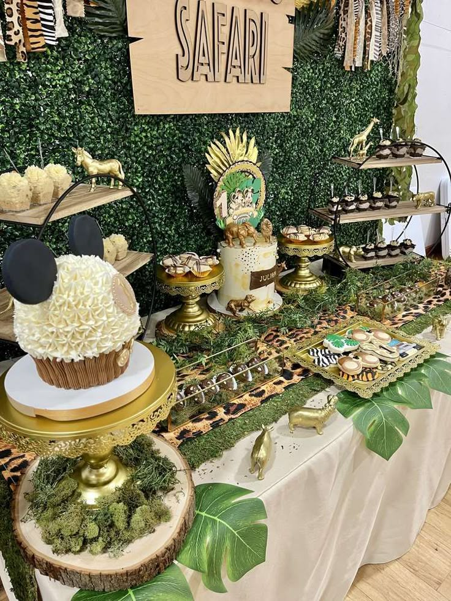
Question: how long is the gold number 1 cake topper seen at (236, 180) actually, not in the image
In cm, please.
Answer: I make the gold number 1 cake topper seen at (236, 180) about 23.9 cm.

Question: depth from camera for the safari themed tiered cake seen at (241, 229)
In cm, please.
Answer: It's about 156.2 cm away.

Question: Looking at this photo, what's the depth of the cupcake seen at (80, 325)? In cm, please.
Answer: I'd say 90.0 cm.

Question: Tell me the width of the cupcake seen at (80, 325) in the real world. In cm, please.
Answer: 19.2 cm

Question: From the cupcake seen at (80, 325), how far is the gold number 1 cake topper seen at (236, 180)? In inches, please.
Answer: Around 31.8 in, point to point.

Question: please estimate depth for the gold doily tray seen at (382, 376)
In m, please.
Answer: It's roughly 1.314 m from the lens.

